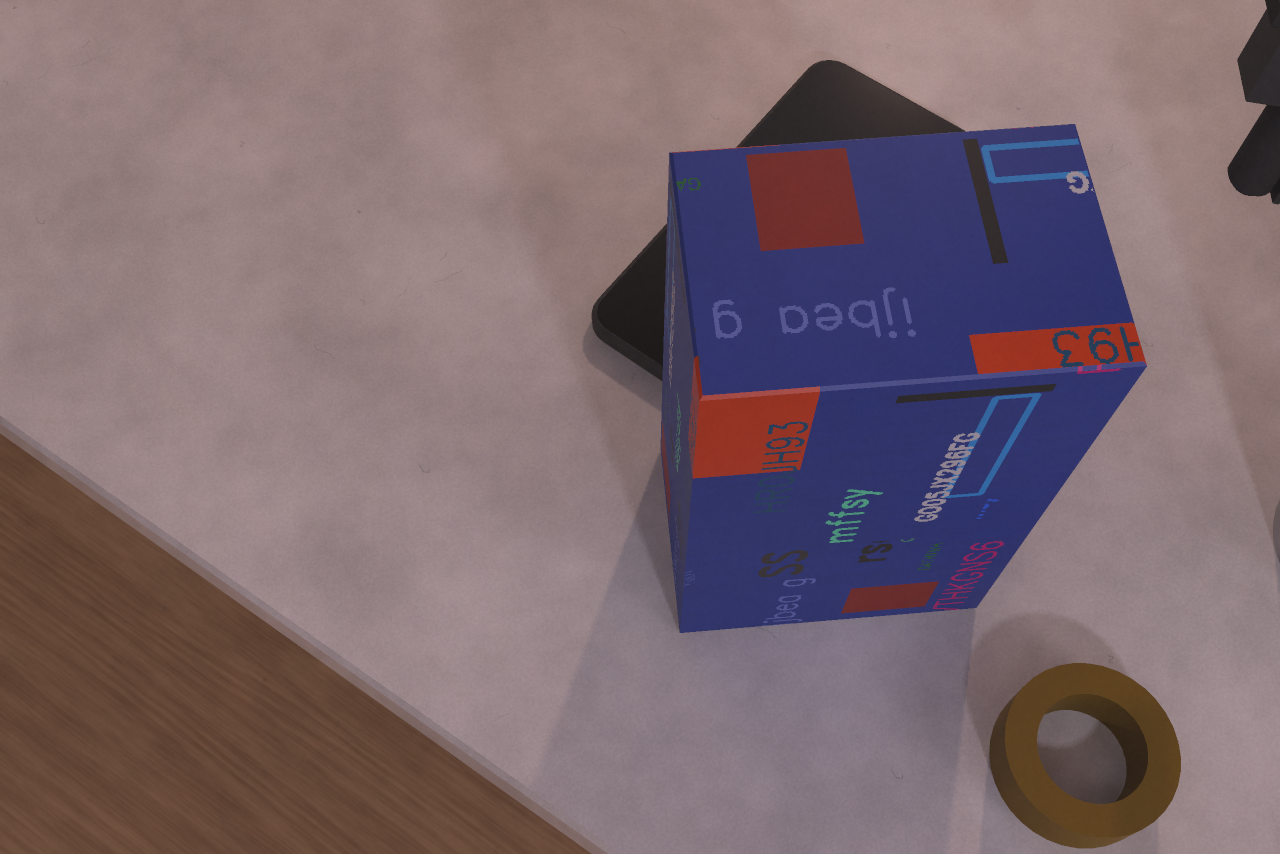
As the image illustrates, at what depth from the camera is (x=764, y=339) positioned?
11.02 inches

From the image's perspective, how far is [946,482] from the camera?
1.066ft

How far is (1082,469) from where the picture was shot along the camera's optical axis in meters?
0.442

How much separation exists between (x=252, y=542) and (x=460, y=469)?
72mm

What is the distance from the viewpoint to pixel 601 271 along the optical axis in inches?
18.81

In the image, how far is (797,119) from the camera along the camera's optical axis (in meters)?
0.499

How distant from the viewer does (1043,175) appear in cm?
29.9

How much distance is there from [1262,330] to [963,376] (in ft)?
0.805

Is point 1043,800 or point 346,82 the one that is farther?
point 346,82

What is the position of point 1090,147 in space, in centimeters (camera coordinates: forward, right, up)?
(50.3, 17.3, 10.7)

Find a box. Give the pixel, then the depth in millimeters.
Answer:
(879,367), 277 millimeters

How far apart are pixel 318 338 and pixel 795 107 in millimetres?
199

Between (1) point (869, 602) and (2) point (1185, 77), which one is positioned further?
(2) point (1185, 77)

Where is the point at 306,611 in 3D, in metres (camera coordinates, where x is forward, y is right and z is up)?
(0.420, -0.107, -0.059)

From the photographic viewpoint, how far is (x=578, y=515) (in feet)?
1.427

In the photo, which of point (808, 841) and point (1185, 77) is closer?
point (808, 841)

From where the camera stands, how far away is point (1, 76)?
1.703 ft

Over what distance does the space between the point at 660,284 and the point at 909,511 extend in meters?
0.158
